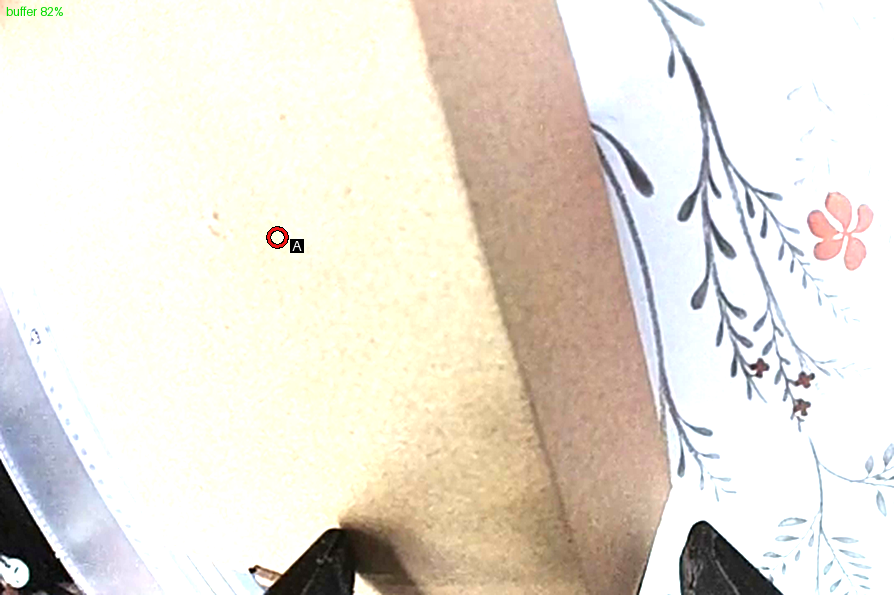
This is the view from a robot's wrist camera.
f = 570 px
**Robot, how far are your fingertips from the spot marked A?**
6.8 centimeters

